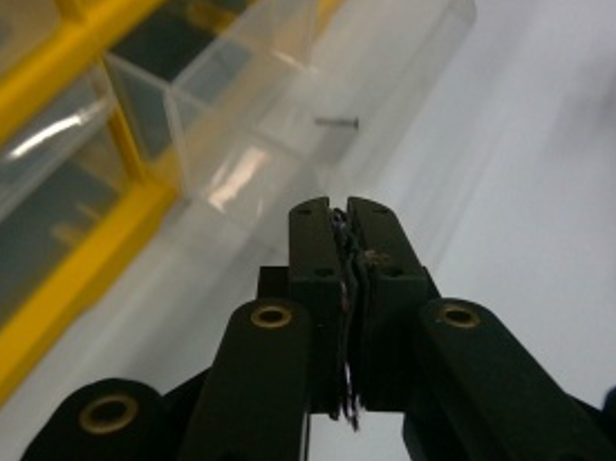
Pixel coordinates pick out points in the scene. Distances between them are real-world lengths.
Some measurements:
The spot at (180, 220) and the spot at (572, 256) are 21.5 centimeters apart.
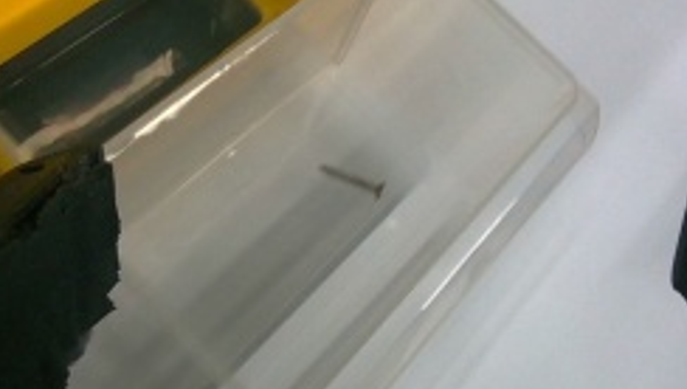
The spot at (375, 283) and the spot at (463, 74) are 9.2 centimeters apart.
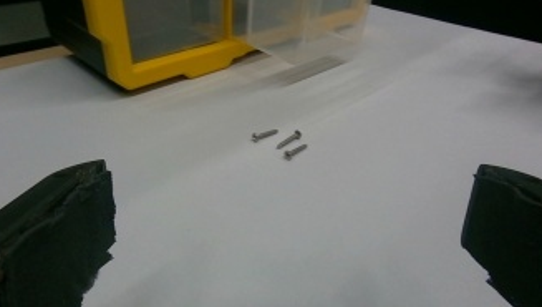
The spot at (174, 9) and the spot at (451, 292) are 30.7 centimeters apart.
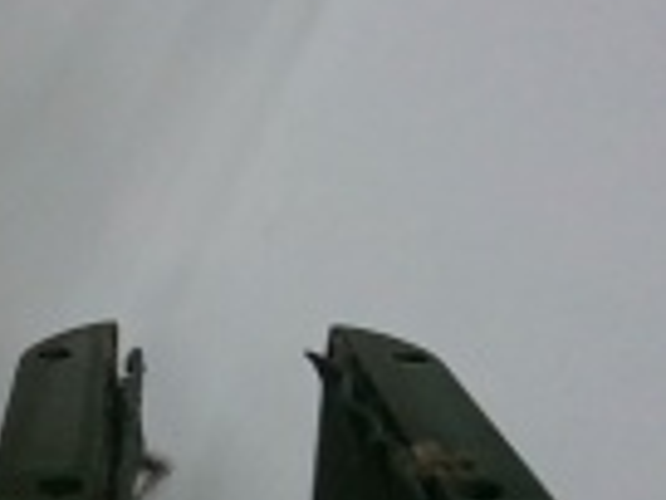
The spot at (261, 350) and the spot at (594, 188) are 6.9 centimeters apart.
